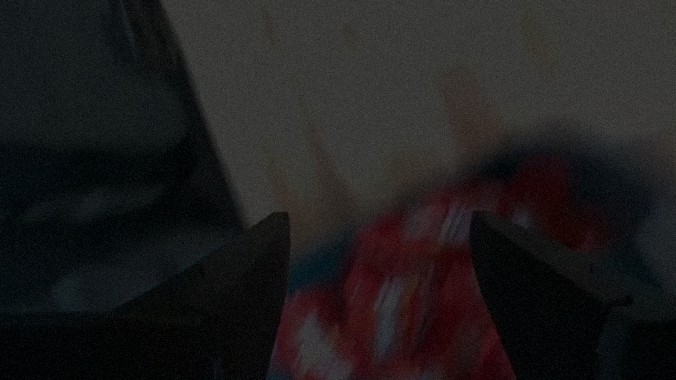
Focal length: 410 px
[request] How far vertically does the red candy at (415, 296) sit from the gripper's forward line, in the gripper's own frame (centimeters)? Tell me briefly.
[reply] Should be 12 cm down.
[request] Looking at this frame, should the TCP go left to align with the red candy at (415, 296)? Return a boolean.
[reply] false
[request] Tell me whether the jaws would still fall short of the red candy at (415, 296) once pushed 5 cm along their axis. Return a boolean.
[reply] true
